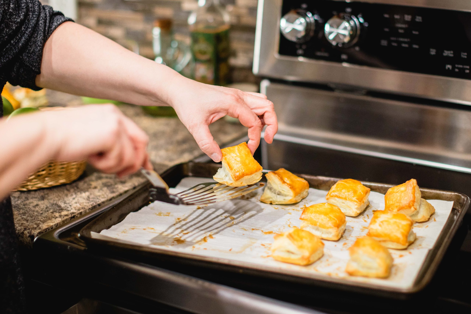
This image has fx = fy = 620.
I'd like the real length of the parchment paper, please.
39.1 cm
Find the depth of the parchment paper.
72.7 cm
